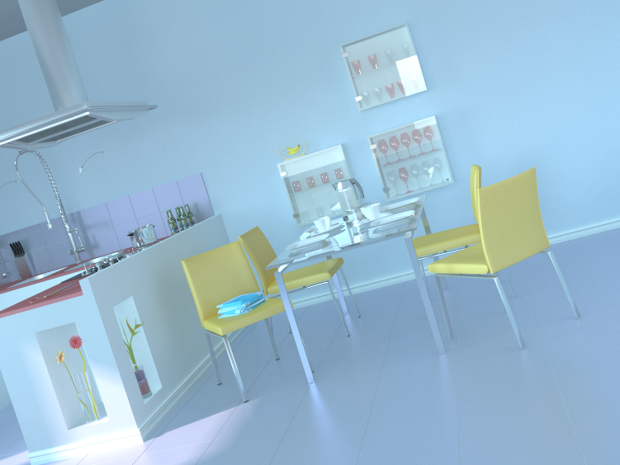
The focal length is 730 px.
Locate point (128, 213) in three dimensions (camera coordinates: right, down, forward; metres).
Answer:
(-1.34, -0.14, 5.34)

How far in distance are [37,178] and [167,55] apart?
4.57 ft

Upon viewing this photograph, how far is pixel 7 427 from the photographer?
438cm

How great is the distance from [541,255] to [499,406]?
7.12 feet

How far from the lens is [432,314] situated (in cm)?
334

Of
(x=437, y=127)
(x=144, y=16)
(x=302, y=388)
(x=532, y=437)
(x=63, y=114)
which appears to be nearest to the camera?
(x=532, y=437)

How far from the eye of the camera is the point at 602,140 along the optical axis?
4.65 m

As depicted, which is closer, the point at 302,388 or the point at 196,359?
the point at 302,388

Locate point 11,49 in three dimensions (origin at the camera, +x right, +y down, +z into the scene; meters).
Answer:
(-2.21, -1.36, 5.30)

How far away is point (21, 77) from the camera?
5.32 meters

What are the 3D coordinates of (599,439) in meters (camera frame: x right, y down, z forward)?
(0.85, 0.61, 2.22)

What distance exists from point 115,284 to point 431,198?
2.28m

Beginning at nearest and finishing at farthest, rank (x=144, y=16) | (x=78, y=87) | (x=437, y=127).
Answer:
(x=78, y=87), (x=437, y=127), (x=144, y=16)

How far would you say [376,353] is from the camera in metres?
3.66

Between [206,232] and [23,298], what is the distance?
53.3 inches

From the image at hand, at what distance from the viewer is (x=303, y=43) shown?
4.89 m

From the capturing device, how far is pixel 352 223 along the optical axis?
4055mm

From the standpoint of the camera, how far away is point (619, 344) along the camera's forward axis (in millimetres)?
2872

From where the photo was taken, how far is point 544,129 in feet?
15.4

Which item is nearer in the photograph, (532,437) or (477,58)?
(532,437)

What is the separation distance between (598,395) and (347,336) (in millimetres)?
1769

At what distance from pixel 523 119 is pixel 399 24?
1.01 meters

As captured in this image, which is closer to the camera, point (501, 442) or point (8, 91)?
point (501, 442)
